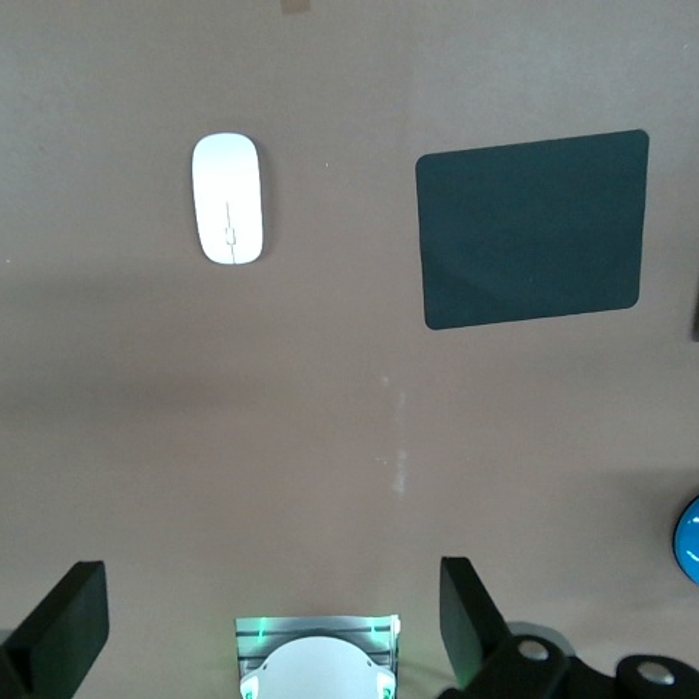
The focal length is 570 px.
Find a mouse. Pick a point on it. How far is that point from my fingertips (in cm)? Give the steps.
Where the fingertips would meet: at (276, 569), depth ~ 16.4 cm
Mouse: at (224, 163), depth ~ 49.0 cm
Forward = object depth - fingertip depth = 49.0 - 16.4 = 32.6 cm
Right of the fingertips ~ -6.5 cm
Down from the fingertips ~ -22.9 cm
Total distance = sqrt(forward**2 + right**2 + down**2) = sqrt(32.6**2 + (-6.5)**2 + (-22.9)**2) = 40.4 cm
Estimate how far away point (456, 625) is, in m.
0.131
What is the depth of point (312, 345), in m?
0.555
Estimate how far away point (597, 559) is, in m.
0.647
